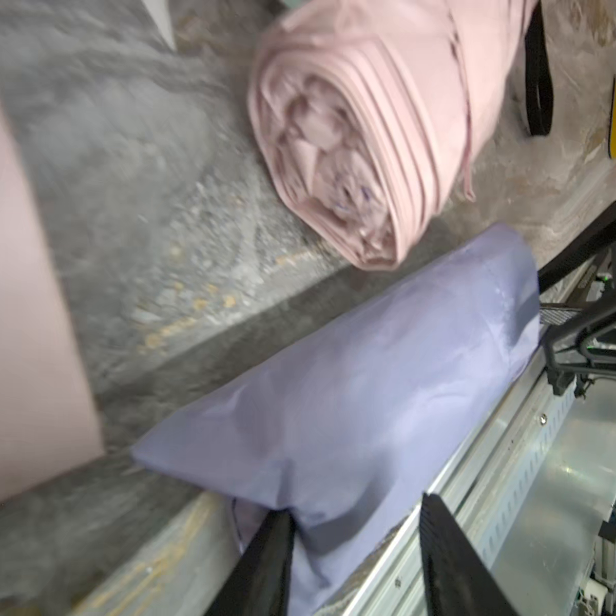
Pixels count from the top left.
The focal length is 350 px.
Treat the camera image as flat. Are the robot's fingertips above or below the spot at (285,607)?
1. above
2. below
1. above

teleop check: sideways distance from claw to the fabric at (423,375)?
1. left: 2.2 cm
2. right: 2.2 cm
2. right: 2.2 cm

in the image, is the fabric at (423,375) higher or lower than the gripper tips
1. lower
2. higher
2. higher

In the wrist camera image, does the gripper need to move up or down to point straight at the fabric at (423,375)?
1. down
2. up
2. up

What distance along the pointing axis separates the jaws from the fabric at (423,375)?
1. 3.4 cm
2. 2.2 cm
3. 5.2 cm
1. 3.4 cm

